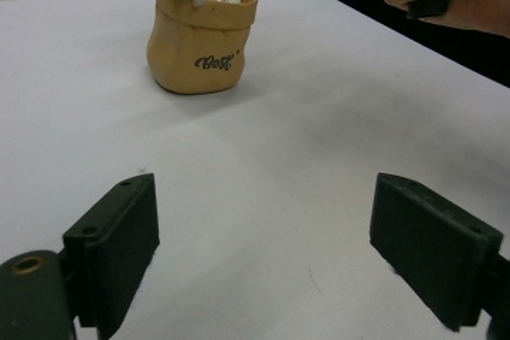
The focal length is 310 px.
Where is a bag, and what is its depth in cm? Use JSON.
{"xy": [200, 34], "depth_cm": 22.4}
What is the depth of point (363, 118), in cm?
29.9
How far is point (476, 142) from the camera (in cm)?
31.6
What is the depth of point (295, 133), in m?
0.258
